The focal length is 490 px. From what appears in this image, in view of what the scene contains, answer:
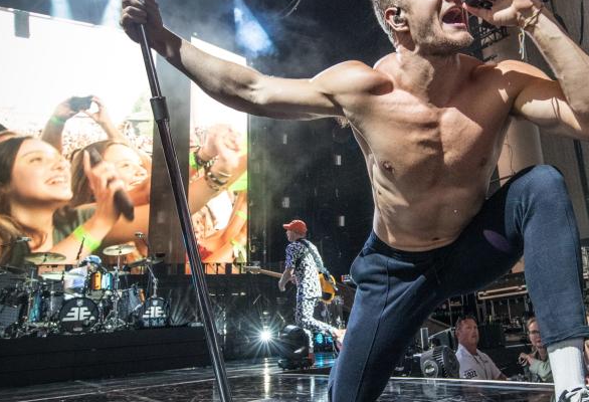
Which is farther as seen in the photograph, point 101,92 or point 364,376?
point 101,92

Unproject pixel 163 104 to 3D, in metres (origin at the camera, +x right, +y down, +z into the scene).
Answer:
(-0.39, -0.30, 1.56)

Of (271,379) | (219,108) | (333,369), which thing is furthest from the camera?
(219,108)

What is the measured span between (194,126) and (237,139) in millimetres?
911

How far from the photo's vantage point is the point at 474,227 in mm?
1427

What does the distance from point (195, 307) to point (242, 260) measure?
64.0 inches

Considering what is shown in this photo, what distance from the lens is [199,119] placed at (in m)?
10.6

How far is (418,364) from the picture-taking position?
4.11 m

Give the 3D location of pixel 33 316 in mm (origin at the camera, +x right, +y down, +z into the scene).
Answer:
(-3376, 1504, 7125)

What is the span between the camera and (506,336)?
750 cm

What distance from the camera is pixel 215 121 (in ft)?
35.0

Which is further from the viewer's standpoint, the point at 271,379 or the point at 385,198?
the point at 271,379

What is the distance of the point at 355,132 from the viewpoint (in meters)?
1.58

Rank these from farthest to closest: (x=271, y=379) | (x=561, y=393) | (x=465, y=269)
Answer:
(x=271, y=379) → (x=465, y=269) → (x=561, y=393)

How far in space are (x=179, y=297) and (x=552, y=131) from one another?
336 inches

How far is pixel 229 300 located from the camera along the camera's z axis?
9.20 meters

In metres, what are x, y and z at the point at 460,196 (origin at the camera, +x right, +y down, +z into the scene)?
(0.50, -0.01, 1.42)

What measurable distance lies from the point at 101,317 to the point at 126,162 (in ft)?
10.7

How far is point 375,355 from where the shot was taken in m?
1.53

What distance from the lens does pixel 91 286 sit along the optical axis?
7574 millimetres

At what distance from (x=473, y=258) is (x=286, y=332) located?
13.1 feet

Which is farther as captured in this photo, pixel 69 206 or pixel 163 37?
pixel 69 206

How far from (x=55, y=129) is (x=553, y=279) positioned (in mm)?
9348
